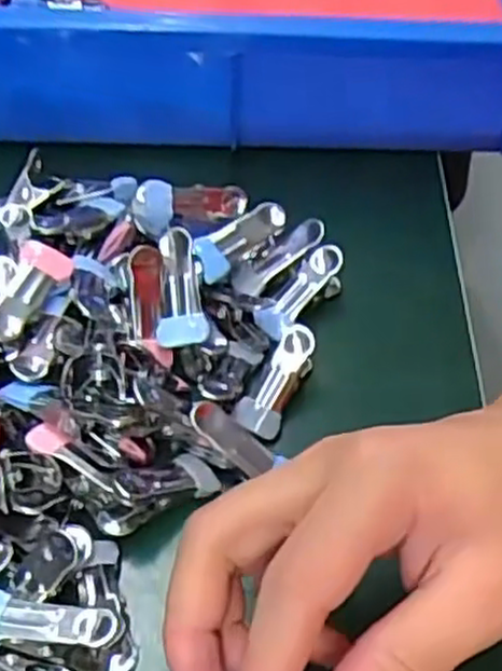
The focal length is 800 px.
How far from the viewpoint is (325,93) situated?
0.428 meters

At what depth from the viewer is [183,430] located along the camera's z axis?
32.1 cm

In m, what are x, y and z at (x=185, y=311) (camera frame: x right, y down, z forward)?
(-0.028, -0.009, 0.349)

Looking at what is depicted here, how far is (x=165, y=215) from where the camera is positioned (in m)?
0.404

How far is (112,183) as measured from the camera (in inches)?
16.29

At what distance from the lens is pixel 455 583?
20.5cm

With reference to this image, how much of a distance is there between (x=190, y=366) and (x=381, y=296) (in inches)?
4.24

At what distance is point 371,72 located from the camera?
415 millimetres

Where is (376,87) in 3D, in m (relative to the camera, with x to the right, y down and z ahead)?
(0.063, -0.120, 0.424)

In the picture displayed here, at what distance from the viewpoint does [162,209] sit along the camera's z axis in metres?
0.403

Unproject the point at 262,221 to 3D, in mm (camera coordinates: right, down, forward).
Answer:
(5, -52, 395)

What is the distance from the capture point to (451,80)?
41.9 centimetres

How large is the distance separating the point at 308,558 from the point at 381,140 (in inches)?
12.28

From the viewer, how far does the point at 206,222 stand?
409 mm

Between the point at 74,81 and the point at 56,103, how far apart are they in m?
0.019

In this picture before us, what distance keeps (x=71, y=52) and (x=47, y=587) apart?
10.10 inches
